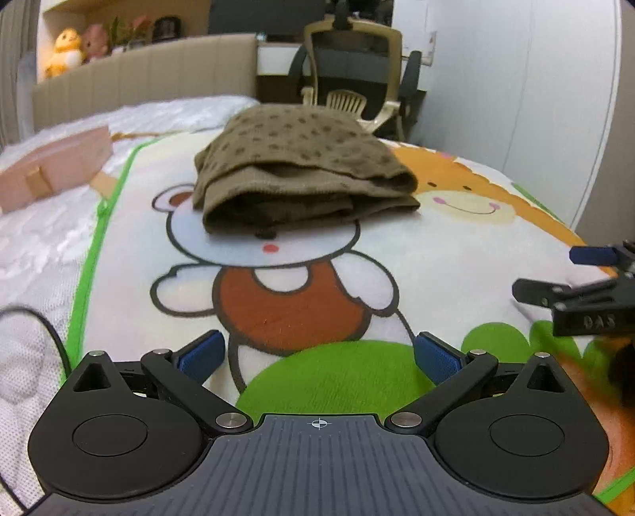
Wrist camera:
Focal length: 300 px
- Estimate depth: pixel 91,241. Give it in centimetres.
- 22.3cm.
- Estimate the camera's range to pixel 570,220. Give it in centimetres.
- 60.8cm.
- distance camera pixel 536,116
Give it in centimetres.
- 66.6cm.
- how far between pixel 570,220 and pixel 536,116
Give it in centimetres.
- 34.7cm.
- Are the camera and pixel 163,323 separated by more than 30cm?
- No.
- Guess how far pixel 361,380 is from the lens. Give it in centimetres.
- 14.5cm.
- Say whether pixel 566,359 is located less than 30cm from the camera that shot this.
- Yes.
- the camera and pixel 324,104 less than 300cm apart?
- Yes.
